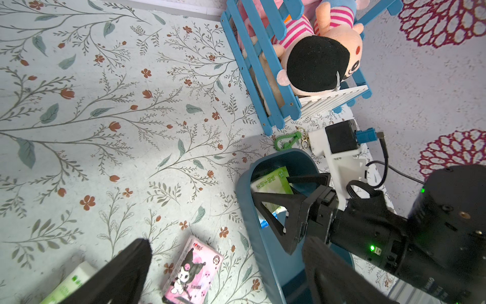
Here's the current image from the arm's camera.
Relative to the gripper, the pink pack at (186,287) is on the left.
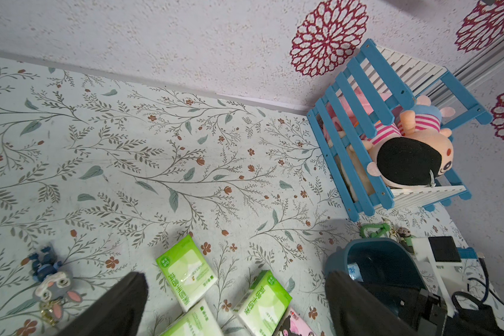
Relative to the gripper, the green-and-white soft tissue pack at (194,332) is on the left.
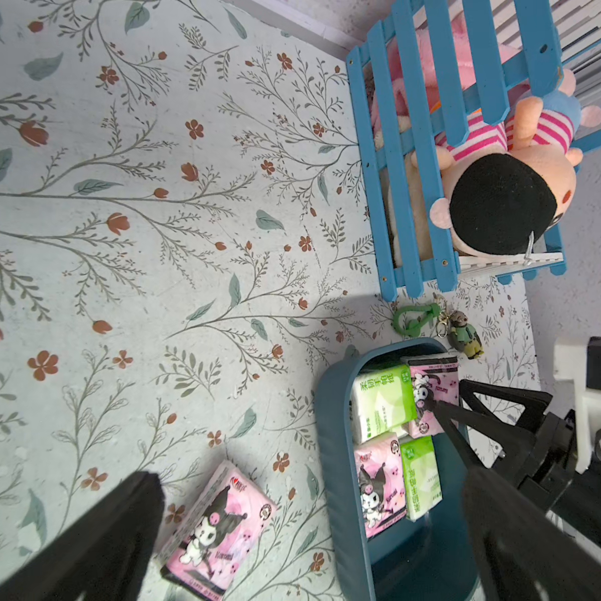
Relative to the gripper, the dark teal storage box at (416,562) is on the right.
